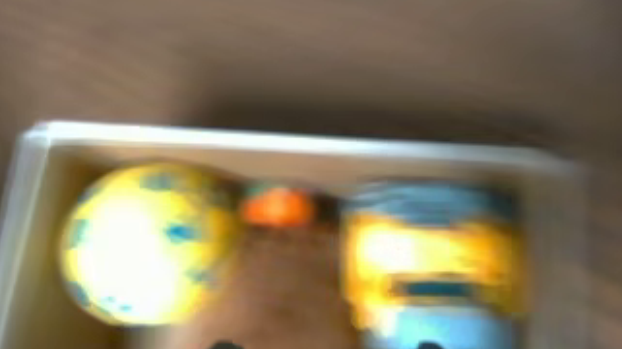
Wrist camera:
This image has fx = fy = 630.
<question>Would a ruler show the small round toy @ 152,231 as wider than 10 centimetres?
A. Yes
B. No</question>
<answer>B. No</answer>
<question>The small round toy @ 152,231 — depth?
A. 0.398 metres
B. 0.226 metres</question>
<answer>B. 0.226 metres</answer>
